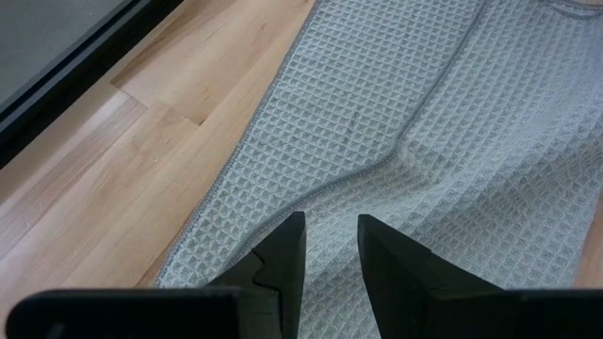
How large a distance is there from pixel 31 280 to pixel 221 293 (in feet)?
0.733

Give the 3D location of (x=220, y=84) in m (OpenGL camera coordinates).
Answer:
(-0.064, 0.067, -0.233)

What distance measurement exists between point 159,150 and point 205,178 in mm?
42

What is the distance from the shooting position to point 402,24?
0.248 meters

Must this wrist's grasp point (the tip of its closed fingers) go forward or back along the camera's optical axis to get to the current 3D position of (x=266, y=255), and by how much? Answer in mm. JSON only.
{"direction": "back", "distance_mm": 37}

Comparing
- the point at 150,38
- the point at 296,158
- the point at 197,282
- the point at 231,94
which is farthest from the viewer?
the point at 150,38

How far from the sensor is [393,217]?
18.9 centimetres

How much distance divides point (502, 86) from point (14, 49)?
1.257 feet

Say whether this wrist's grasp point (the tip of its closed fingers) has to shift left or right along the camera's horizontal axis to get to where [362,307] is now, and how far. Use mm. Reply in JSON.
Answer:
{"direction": "right", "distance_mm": 23}

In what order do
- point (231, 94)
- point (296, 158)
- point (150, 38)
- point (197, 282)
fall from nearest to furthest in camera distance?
point (197, 282) → point (296, 158) → point (231, 94) → point (150, 38)

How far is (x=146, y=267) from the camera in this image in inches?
7.32

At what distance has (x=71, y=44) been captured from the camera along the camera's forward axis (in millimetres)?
232

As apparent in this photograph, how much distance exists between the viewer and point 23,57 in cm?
23.7

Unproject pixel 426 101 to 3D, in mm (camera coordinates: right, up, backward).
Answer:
(89, 52, -221)

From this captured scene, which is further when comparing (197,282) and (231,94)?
(231,94)

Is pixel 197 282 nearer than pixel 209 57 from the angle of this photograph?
Yes

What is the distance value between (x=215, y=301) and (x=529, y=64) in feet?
0.934

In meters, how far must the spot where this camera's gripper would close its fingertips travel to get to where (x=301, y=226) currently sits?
0.019

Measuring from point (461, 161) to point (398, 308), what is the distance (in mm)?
161

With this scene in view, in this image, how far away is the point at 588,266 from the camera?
179 mm

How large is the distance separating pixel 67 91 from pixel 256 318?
262 mm

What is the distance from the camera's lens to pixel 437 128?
0.699ft

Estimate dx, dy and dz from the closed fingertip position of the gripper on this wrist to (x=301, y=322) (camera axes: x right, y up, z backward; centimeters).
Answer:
(-1.1, -6.6, -6.3)

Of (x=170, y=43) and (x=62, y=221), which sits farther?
(x=170, y=43)

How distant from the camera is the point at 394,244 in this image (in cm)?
8.0

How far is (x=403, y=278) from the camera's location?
68 mm

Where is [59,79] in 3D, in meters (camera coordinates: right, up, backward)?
(-0.176, 0.067, -0.218)
